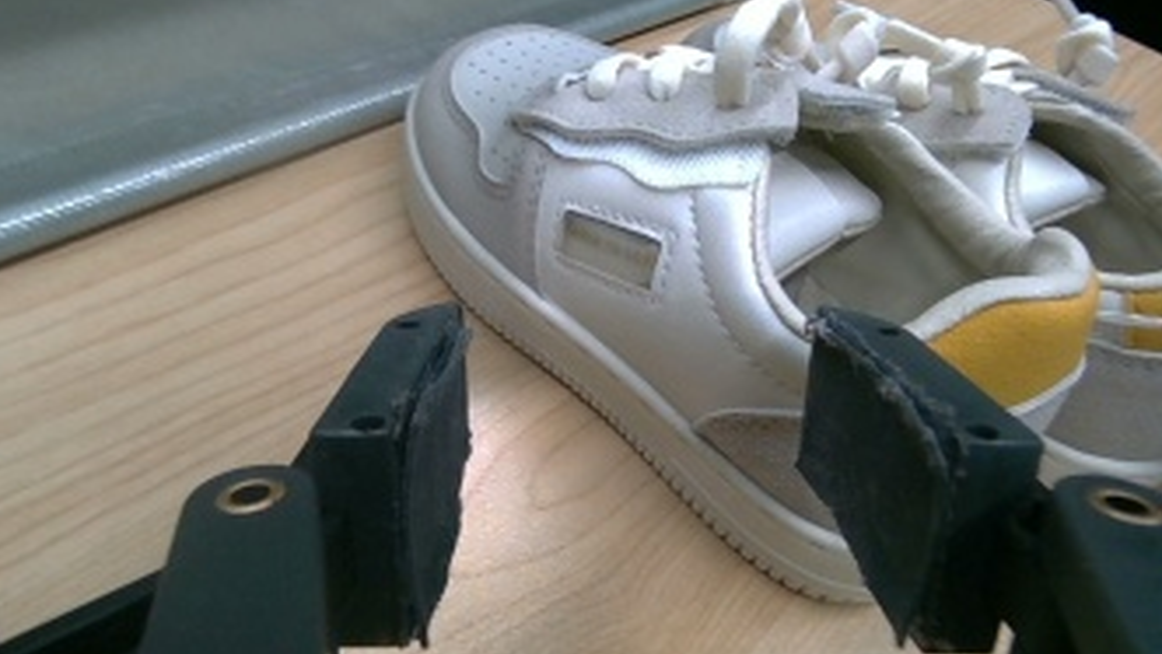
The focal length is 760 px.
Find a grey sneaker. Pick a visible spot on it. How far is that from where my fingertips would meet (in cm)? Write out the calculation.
Where the fingertips would meet: pixel (628, 372), depth ~ 11.4 cm
Grey sneaker: pixel (680, 194), depth ~ 13.5 cm
Ahead = object depth - fingertip depth = 13.5 - 11.4 = 2.1 cm
Right of the fingertips ~ 1.1 cm
Down from the fingertips ~ -3.0 cm
Straight-line distance = sqrt(ahead**2 + right**2 + down**2) = sqrt(2.1**2 + 1.1**2 + (-3.0)**2) = 3.8 cm
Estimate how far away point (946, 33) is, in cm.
32.7
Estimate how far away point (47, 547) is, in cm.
12.7
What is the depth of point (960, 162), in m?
0.15
